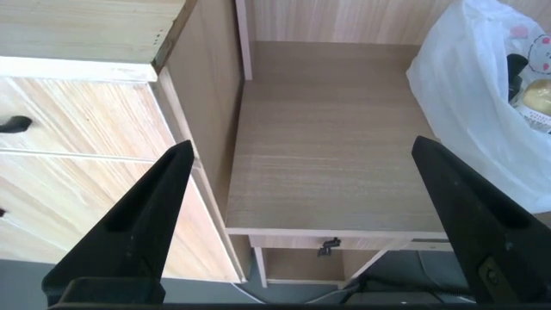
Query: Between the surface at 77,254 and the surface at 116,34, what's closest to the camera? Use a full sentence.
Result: Between the surface at 116,34 and the surface at 77,254, the nearer to the camera turns out to be the surface at 77,254.
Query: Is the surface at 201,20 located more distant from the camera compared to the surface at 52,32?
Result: yes
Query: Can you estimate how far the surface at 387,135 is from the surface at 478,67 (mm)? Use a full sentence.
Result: As the crow flies, the surface at 478,67 to the surface at 387,135 is 172 millimeters.
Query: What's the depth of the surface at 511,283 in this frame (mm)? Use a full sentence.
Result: Looking through the camera, the surface at 511,283 is about 75 millimeters away.
